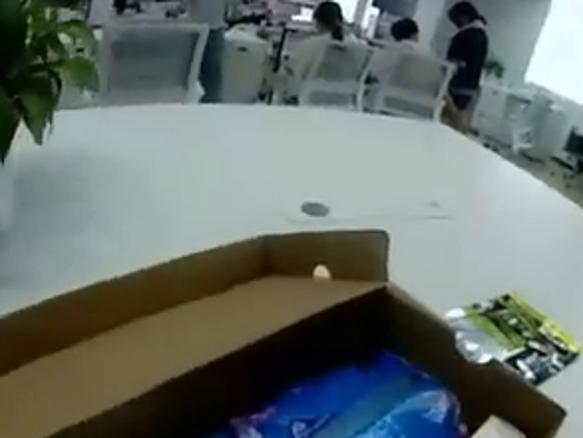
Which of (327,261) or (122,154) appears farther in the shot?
(122,154)

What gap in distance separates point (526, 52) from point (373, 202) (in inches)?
236.58

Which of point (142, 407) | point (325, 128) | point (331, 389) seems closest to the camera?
point (142, 407)

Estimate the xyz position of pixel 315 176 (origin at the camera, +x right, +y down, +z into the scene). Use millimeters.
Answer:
(37, -69, 689)

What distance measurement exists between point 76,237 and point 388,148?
670 mm

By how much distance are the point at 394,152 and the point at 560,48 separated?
5.644m

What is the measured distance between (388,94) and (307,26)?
869mm

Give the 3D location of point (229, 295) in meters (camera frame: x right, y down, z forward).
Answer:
(-0.054, 0.062, 0.354)

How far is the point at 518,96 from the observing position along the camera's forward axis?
11.997 feet

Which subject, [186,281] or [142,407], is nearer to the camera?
[142,407]

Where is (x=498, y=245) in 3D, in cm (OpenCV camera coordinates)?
(30.1, 3.3, 56.7)

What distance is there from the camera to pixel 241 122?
0.908 metres

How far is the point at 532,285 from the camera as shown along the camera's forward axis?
0.483 m

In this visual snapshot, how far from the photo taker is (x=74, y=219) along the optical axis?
0.486 meters

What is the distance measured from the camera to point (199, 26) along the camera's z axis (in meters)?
1.617

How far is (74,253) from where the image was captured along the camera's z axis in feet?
1.392

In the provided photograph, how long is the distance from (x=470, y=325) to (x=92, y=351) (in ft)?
1.151

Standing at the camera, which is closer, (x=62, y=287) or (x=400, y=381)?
(x=400, y=381)

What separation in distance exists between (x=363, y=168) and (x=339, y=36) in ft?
7.045

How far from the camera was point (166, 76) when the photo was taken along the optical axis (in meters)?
1.711

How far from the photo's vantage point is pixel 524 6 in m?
5.130

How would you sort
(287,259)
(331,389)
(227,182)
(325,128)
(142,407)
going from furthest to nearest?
(325,128) → (227,182) → (287,259) → (331,389) → (142,407)

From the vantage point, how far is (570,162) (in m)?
4.106
